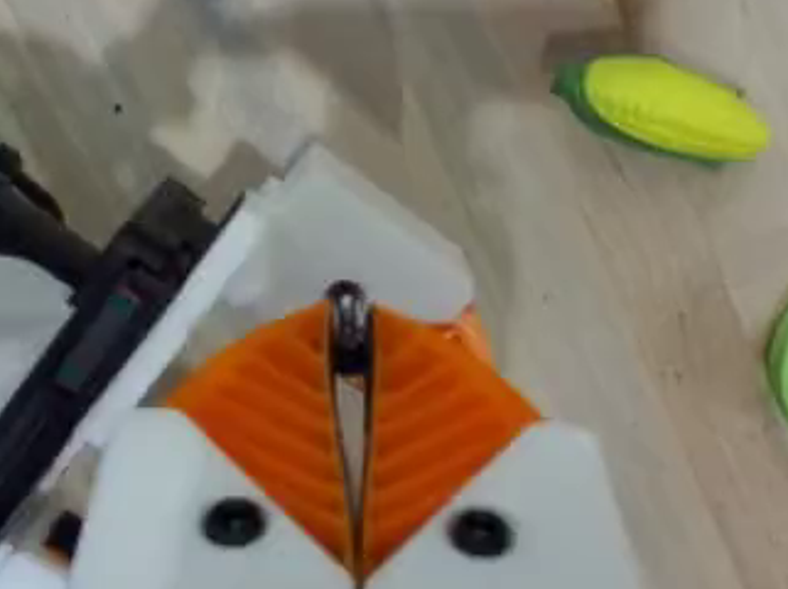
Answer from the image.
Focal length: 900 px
The width across the corn works out to 34 millimetres.
From the viewpoint of this photo, the corn is 357 millimetres away.
The actual length of the corn is close to 92 millimetres.
